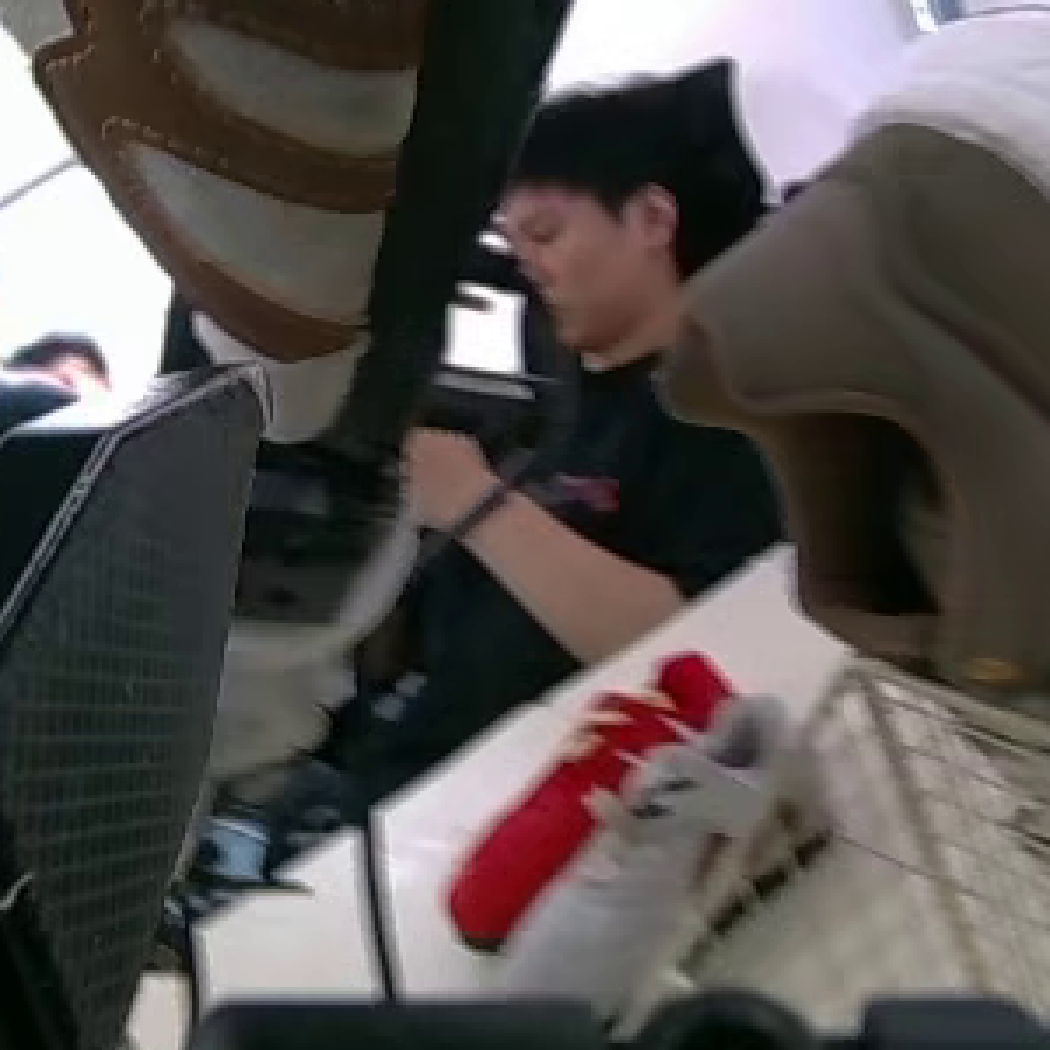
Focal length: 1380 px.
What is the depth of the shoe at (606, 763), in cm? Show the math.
Physical size ≈ 16.1 cm
Opposite edges: (456, 923), (705, 658)
Apparent size = √((705 - 456)² + (923 - 658)²) = 364 px
Distance from the camera = focal length × physical size / apparent size = 1380 × 16.1 / 364 = 61.0 cm
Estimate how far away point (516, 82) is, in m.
0.12
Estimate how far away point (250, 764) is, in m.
0.32
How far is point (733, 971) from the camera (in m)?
0.52
